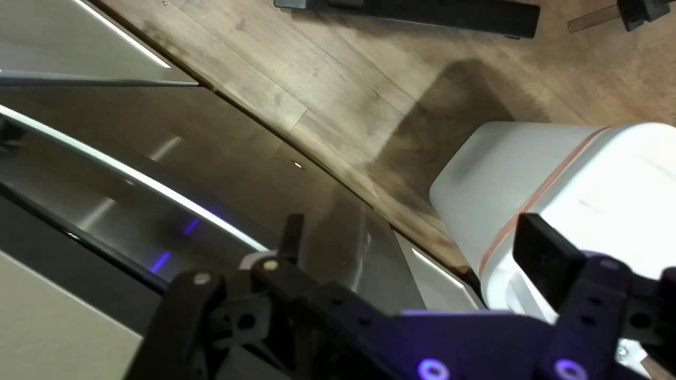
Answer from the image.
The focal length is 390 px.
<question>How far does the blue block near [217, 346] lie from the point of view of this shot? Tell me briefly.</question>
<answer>There isn't a blue block in this view.</answer>
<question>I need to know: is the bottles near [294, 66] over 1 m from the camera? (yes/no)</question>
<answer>I can't tell, because I don't see any bottles.</answer>
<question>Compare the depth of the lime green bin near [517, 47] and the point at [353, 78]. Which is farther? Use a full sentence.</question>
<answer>I'd need a view that shows the lime green bin, and this one doesn't.</answer>
